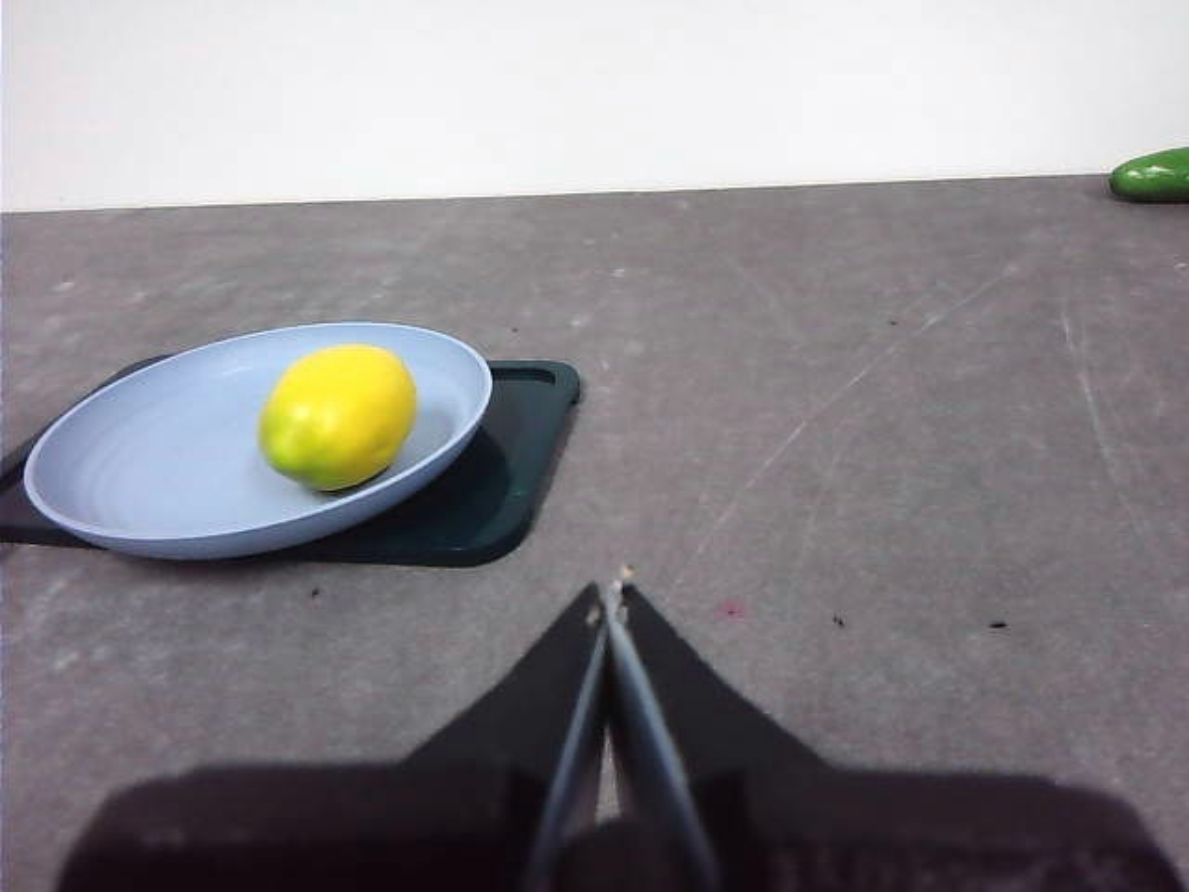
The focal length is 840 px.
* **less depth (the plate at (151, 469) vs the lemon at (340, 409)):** the lemon
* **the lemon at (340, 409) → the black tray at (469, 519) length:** 68 millimetres
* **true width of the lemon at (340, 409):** 55 millimetres
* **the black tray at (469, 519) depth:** 347 millimetres
